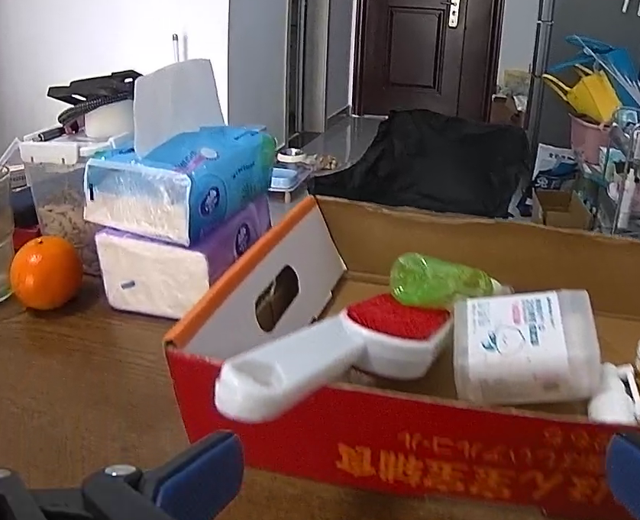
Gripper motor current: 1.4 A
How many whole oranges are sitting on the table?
There is one orange on the table.
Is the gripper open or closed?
The gripper is open, with its two blue-padded fingers far apart.
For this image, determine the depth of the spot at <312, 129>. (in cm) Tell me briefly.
I'd estimate 388.4 cm.
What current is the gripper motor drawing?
1.4 A
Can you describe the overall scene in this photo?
A wooden table in a home holds an open red cardboard box with a white-handled brush, a green bottle and a clear labelled container inside. To the left are packs of tissues, an orange and a clear plastic tub. Behind the table are a dark door and something covered in black material.
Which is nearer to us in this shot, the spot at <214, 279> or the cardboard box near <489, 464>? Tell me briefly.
The cardboard box near <489, 464> is closest.
